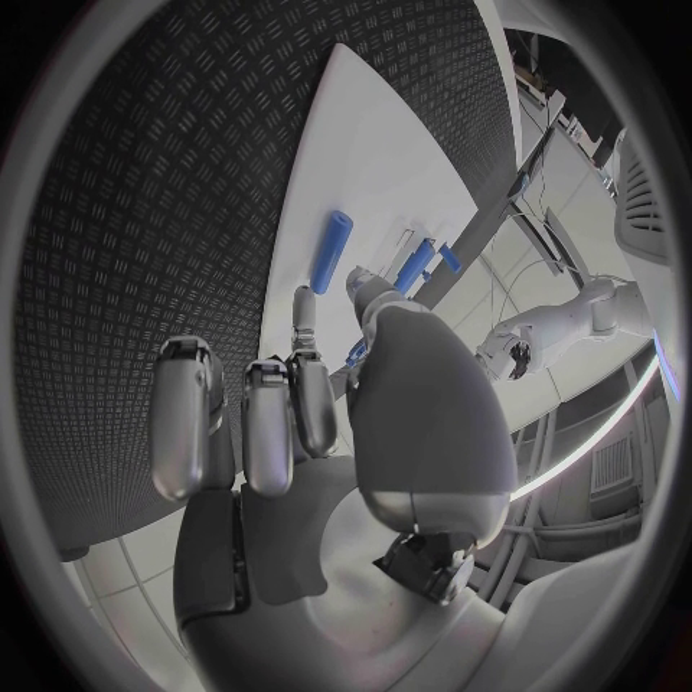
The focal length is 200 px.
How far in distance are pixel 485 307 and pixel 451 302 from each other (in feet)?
0.898

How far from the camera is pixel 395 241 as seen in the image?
17.0 centimetres

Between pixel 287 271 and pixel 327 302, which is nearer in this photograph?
pixel 287 271

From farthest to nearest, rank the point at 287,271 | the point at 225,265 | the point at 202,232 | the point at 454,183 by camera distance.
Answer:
the point at 454,183, the point at 287,271, the point at 225,265, the point at 202,232

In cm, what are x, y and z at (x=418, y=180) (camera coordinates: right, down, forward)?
(6.4, -10.8, 13.1)

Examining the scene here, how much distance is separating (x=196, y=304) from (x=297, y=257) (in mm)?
65

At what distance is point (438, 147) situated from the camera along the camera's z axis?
0.114 m

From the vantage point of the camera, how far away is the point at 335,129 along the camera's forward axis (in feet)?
0.224

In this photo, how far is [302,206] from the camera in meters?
0.090

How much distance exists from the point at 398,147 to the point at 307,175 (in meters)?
0.065

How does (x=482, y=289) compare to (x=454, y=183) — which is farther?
(x=482, y=289)

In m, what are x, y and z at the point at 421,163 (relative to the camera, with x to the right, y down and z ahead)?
(0.062, -0.111, 0.117)

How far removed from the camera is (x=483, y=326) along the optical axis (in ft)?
4.246

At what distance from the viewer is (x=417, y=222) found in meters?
0.180

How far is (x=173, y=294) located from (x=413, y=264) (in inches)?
8.22

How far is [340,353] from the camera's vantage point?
0.371m

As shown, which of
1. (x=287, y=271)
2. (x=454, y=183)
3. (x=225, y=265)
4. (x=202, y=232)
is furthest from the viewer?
(x=454, y=183)

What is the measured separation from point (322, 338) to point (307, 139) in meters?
0.193

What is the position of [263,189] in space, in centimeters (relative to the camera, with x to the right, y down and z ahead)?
(-3.6, -5.7, 7.4)

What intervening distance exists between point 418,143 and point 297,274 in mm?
114

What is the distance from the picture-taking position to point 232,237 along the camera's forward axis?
0.081m

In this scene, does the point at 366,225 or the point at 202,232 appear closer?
the point at 202,232

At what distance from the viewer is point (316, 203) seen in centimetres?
9.4
